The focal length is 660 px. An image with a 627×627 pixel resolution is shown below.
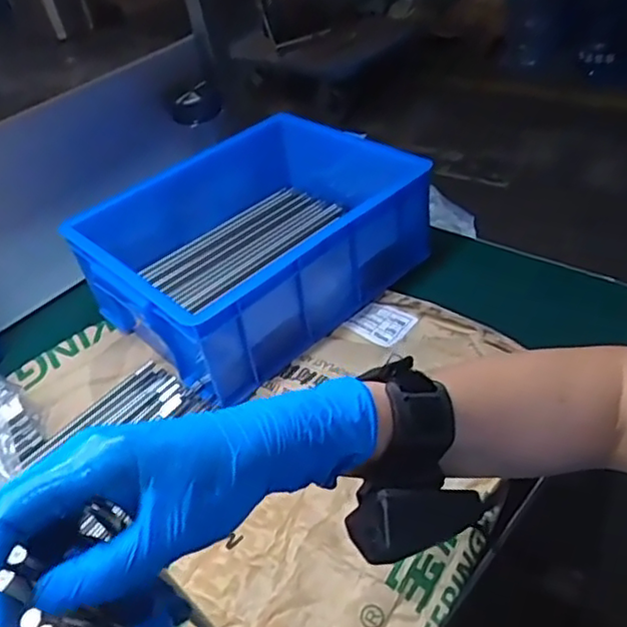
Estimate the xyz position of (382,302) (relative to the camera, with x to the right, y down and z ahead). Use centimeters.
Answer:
(7.7, -1.2, 73.3)

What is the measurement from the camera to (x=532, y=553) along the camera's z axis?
1077 millimetres

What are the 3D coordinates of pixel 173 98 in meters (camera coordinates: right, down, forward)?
(-0.178, -0.274, 0.836)

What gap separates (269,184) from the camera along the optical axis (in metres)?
0.869

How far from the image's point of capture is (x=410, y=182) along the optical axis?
2.261ft

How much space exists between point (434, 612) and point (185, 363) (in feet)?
1.119

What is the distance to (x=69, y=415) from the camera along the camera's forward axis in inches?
26.95

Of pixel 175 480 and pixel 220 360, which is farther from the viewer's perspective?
pixel 220 360

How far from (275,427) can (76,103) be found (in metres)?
0.626

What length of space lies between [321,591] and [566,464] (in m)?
0.209

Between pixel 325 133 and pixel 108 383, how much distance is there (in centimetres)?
39.9

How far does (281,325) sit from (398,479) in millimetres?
359

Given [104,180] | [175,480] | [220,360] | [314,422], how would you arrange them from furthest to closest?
[104,180] → [220,360] → [314,422] → [175,480]

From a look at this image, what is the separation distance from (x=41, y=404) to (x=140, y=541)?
507 millimetres

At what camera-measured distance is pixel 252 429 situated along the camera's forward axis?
0.282m

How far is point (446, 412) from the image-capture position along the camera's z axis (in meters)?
0.329

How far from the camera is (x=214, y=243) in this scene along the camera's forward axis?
2.665 feet

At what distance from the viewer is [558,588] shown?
42.27 inches

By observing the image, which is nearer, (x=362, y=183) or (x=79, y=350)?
(x=79, y=350)

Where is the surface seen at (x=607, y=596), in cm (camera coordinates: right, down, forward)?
(47.3, 45.6, 105.6)

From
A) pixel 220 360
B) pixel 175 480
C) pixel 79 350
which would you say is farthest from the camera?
pixel 79 350

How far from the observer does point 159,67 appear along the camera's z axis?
2.654 feet

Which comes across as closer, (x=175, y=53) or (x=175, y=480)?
(x=175, y=480)
